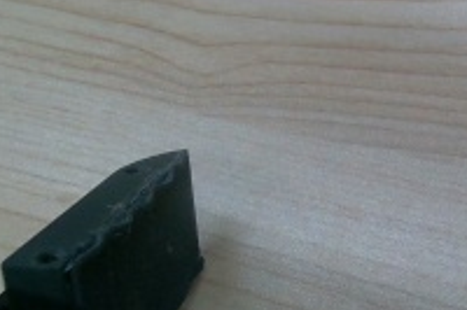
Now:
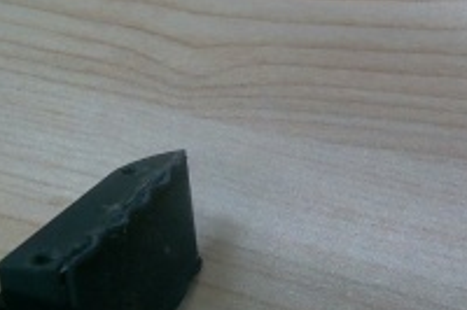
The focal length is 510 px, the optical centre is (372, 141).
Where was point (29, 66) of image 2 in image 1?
[37, 63]
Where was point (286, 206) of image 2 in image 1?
[292, 204]
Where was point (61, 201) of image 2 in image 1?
[69, 198]
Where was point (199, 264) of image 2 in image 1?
[202, 263]
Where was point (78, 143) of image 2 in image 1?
[85, 140]
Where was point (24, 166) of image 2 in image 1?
[32, 163]
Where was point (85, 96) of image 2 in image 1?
[92, 94]
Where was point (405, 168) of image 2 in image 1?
[410, 168]
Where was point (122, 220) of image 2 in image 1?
on the gripper
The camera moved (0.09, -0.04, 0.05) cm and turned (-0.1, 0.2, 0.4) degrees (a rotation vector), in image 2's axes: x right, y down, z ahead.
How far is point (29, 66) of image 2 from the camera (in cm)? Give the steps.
Match in image 1: (37, 63)
Lens distortion: small
Without the rotation = (37, 63) rotated by (0.1, -0.2, -0.4) degrees = (34, 64)
Shift in x = 34 − 29 = 5 px, too small to triangulate
Depth ≈ 12.2 cm
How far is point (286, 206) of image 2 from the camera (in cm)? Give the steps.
Match in image 1: (292, 204)
Lens distortion: small
Without the rotation = (292, 204) rotated by (0.1, -0.2, -0.4) degrees = (291, 204)
Shift in x = 291 − 286 = 5 px, too small to triangulate
Depth ≈ 10.6 cm
